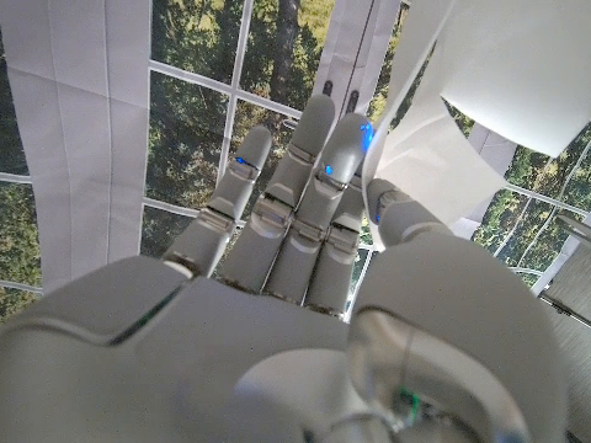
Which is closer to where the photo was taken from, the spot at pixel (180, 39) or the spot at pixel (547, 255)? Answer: spot at pixel (180, 39)
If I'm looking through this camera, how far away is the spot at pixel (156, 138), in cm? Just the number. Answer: 45.9
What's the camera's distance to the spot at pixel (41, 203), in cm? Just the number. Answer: 47.6
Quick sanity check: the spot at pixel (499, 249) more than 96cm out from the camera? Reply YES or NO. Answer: NO
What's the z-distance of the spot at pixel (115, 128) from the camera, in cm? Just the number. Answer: 44.4
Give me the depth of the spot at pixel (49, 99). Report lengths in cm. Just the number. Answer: 40.9
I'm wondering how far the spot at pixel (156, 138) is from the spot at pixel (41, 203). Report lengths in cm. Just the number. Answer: 21.1
